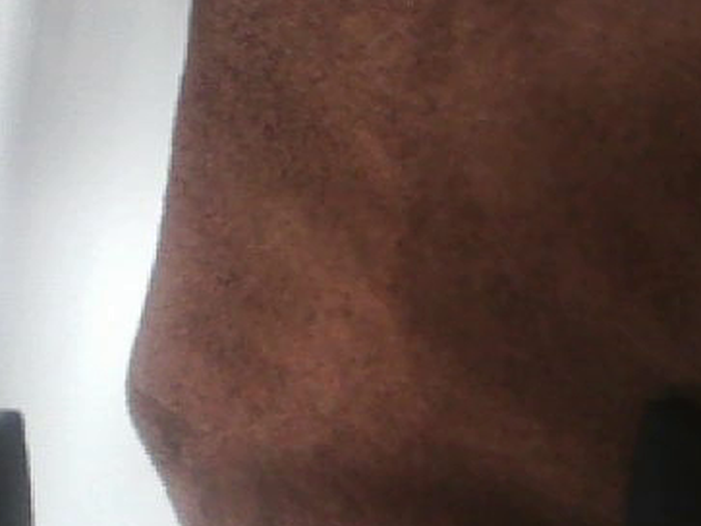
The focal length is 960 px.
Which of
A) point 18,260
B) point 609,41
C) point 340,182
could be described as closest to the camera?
point 609,41

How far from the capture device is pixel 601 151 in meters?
0.117

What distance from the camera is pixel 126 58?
197mm

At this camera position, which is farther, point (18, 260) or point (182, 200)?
point (18, 260)

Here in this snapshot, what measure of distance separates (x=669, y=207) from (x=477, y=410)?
0.134ft

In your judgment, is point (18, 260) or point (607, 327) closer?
point (607, 327)

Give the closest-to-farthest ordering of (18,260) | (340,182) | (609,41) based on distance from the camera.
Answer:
1. (609,41)
2. (340,182)
3. (18,260)

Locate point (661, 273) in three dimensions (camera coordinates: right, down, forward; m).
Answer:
(0.036, 0.001, 0.114)

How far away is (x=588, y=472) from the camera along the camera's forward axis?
125mm

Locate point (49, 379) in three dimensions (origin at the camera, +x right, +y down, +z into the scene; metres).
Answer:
(-0.074, 0.029, 0.238)

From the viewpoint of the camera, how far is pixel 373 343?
0.148 metres

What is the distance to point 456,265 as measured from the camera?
0.447ft

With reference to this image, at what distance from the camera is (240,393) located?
165mm

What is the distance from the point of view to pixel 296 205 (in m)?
0.150

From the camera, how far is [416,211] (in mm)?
139

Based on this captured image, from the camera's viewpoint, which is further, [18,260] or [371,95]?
[18,260]

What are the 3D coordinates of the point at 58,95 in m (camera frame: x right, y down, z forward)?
(-0.067, -0.038, 0.220)

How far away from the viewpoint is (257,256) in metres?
0.157

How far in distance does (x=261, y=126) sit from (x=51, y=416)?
123 millimetres

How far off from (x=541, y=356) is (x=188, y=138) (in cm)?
7.0

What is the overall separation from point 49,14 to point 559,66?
0.463 feet

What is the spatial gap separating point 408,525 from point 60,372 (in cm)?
11.9

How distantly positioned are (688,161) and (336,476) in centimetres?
7.5
